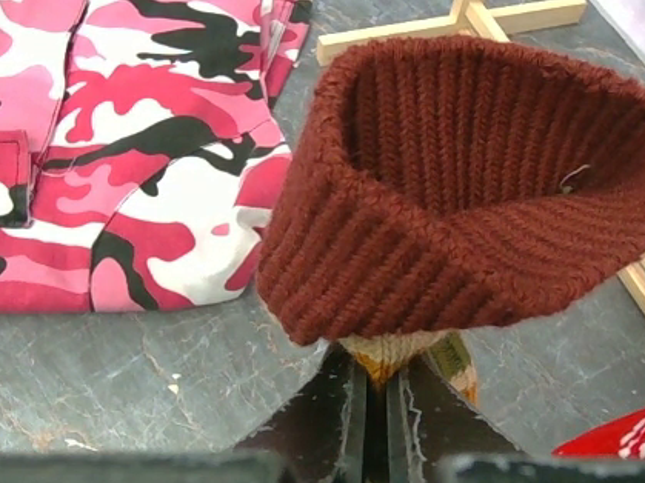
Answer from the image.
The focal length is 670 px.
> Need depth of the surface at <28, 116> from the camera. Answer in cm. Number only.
45.3
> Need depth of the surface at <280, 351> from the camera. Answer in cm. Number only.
41.7
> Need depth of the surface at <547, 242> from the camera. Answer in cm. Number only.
9.2
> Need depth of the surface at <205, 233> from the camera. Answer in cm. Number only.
41.6
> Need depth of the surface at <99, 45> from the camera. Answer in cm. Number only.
48.8
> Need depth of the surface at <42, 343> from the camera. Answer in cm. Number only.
40.8
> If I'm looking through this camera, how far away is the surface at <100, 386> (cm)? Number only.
39.6
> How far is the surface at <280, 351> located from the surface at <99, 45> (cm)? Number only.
25.4
